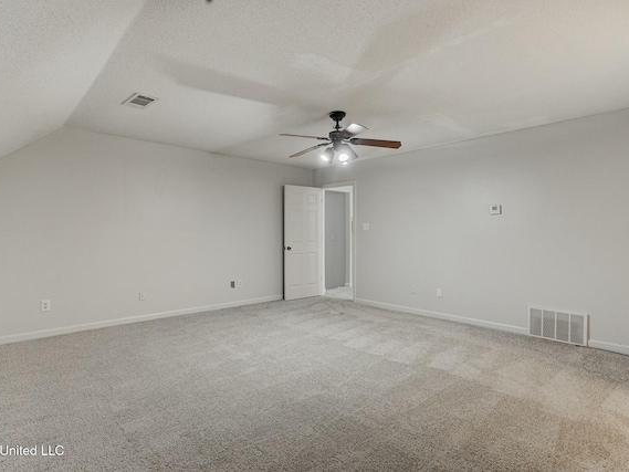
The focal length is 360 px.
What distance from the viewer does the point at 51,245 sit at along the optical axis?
4.34m

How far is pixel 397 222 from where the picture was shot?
5728 millimetres

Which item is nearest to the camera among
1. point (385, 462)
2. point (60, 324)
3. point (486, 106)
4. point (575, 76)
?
point (385, 462)

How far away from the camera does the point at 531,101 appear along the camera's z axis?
3443mm

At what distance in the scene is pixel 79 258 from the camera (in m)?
4.54

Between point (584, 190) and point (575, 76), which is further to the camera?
point (584, 190)

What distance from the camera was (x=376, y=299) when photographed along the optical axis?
19.8 ft

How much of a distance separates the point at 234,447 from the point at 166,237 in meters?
3.79

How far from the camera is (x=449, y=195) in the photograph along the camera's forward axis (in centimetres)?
510

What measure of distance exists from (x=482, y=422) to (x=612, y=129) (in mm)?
3389

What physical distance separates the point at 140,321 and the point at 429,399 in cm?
398

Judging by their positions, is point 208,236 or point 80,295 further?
point 208,236

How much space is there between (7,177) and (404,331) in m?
4.93

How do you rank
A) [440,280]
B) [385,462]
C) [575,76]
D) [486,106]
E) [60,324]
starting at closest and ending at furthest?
1. [385,462]
2. [575,76]
3. [486,106]
4. [60,324]
5. [440,280]

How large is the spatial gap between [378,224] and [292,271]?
1817mm

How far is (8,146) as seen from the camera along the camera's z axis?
370cm

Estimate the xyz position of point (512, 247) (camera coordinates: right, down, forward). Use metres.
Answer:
(2.48, 0.14, 4.47)

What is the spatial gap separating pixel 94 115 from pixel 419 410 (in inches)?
167

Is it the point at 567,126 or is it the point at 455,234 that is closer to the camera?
the point at 567,126

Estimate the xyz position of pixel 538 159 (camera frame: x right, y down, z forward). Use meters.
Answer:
(2.67, -0.91, 4.24)

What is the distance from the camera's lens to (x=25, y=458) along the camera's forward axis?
203 centimetres

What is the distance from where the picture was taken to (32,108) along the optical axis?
3000mm

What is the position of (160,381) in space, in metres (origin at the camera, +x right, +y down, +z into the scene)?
(-1.28, 1.22, 3.02)
